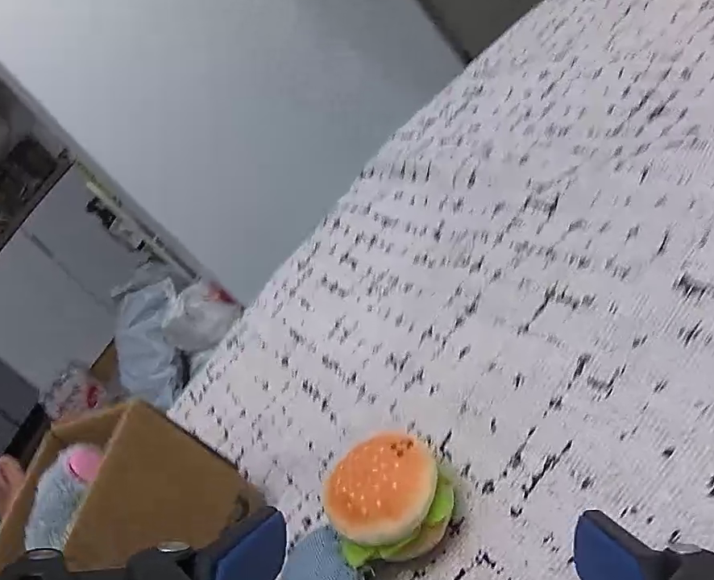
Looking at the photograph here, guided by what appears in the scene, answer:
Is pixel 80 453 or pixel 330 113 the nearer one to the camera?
pixel 80 453

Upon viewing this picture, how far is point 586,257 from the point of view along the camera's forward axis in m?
0.256

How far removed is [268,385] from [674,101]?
0.311 m

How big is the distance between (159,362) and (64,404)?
0.969 meters

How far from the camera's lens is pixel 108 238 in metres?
2.345

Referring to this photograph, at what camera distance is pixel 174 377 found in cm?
150.1

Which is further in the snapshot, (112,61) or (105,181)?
(105,181)

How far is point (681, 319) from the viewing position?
194 mm

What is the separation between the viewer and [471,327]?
0.280 metres

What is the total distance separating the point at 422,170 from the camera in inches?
17.71

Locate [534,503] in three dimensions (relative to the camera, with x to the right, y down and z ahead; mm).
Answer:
(60, 72, 189)

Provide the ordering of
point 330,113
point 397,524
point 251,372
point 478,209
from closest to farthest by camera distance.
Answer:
point 397,524 < point 478,209 < point 251,372 < point 330,113

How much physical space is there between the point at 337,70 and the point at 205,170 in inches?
16.43

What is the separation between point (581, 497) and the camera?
0.175 m

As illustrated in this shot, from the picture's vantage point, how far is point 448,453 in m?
0.239

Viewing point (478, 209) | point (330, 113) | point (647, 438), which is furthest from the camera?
point (330, 113)

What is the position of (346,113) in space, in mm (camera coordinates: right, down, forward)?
(-33, -452, 1491)

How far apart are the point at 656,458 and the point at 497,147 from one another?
0.911 feet

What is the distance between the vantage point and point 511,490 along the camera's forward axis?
0.201 m

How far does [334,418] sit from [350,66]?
1.328m

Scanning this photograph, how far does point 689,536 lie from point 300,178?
54.80 inches

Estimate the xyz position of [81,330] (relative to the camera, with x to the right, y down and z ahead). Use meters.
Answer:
(-1.166, 0.138, 2.350)

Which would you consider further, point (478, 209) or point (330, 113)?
point (330, 113)
